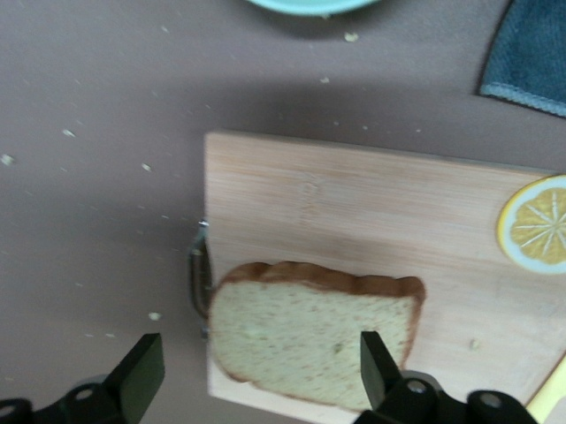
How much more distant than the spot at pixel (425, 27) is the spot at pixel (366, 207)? About 3.7 cm
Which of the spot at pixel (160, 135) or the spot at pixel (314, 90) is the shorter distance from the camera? The spot at pixel (314, 90)
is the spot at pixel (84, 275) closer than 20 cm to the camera No
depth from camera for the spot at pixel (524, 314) About 21.4 cm
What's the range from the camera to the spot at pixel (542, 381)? About 22.9 cm
